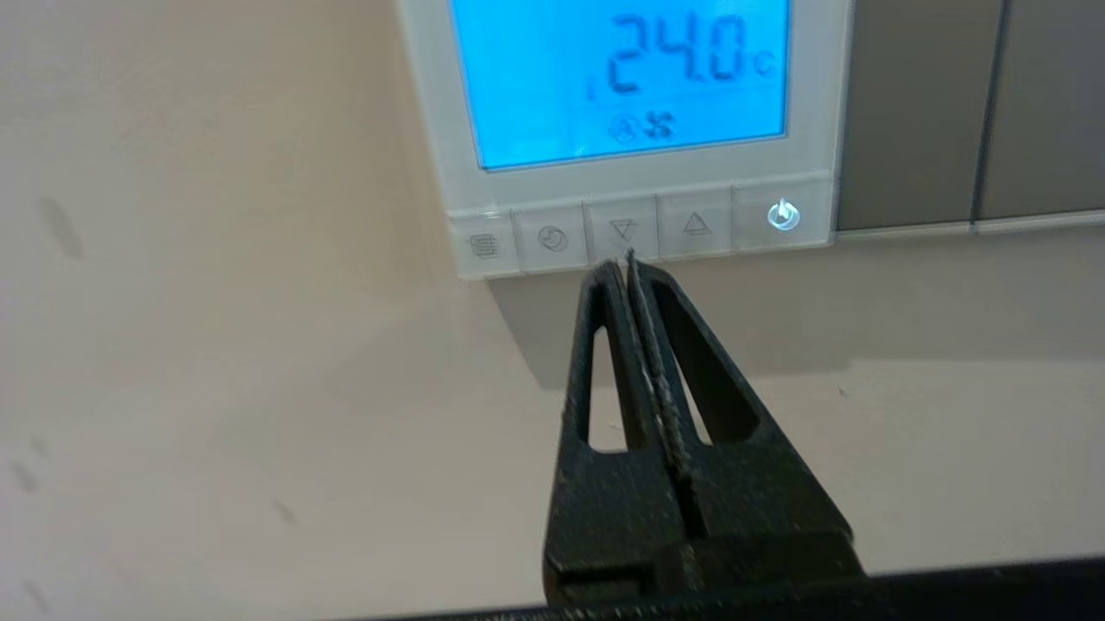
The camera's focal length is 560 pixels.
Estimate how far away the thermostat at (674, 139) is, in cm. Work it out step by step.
True size: about 8.3 cm
Edge pixels: (430, 139), (840, 139)
Size in the image = 840 - 430 = 410 px
Distance = focal length * true size / size in the image = 560 * 8.3 / 410 = 11.3 cm
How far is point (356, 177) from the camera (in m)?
0.136
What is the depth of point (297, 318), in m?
0.156
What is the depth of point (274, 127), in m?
0.132
